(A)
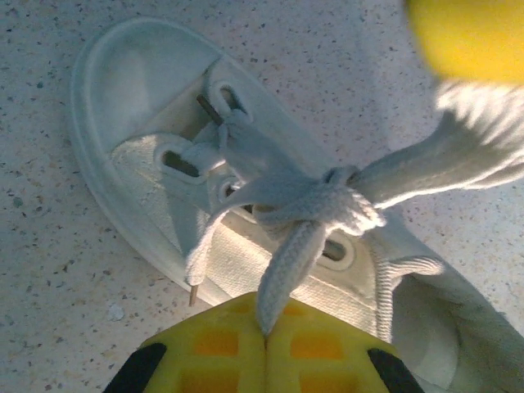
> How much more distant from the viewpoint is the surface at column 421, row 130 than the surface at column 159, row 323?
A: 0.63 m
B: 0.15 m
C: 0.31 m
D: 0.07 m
D
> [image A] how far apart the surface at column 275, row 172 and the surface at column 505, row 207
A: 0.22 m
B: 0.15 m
A
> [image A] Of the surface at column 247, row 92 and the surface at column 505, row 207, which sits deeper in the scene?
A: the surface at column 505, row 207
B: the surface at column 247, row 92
A
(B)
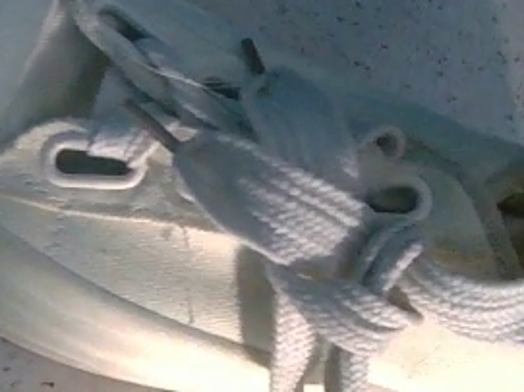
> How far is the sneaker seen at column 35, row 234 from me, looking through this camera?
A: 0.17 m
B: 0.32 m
A
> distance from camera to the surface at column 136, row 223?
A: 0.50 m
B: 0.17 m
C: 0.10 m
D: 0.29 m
B
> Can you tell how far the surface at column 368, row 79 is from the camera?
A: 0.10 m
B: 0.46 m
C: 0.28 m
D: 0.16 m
C
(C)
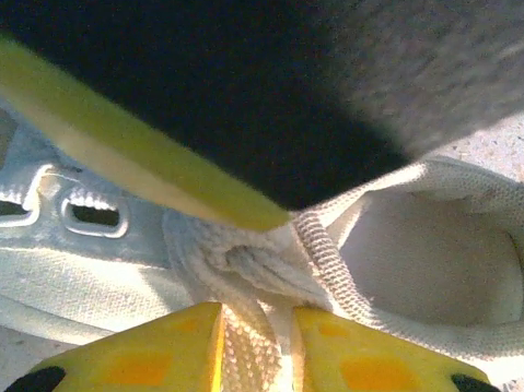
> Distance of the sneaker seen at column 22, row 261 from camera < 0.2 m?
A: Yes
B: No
A
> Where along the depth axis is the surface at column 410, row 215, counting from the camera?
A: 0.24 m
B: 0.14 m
B
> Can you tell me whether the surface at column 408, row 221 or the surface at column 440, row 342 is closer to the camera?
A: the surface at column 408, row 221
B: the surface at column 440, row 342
B
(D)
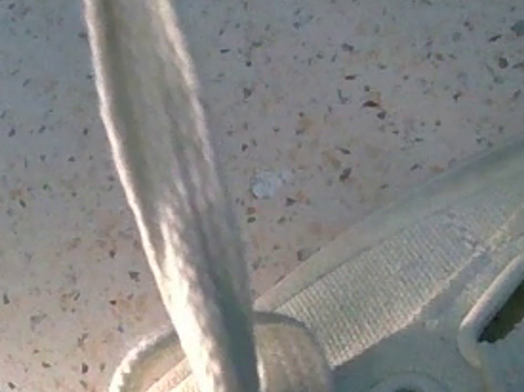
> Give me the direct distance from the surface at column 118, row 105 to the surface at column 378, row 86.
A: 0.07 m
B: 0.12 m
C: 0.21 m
B
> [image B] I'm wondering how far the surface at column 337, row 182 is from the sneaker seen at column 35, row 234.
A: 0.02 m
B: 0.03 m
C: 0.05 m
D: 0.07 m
D
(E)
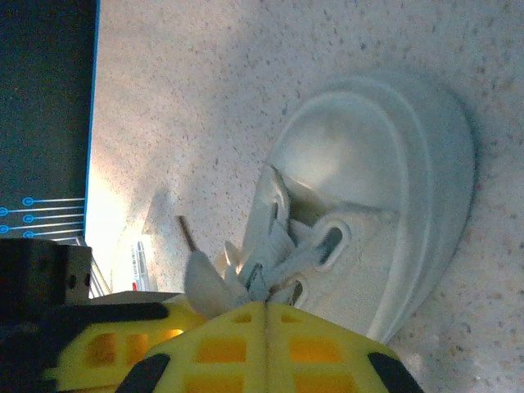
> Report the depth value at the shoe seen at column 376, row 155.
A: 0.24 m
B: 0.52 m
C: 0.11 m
C
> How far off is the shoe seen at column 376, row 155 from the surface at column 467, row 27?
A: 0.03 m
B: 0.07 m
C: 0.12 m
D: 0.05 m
B
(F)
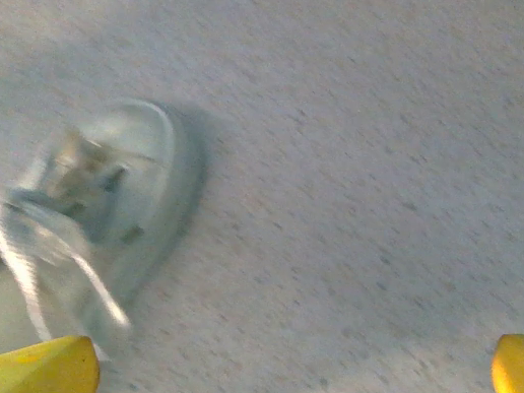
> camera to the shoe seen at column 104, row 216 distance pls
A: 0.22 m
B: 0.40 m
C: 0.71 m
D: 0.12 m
A
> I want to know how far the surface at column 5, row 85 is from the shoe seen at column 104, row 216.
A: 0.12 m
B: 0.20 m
B
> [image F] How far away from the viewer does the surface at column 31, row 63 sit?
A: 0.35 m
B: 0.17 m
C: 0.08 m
A
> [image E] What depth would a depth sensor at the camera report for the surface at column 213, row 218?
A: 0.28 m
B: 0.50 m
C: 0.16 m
A
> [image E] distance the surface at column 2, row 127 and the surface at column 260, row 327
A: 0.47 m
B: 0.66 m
B
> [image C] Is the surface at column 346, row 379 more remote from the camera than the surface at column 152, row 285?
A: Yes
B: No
B
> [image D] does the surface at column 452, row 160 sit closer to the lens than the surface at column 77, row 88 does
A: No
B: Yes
B
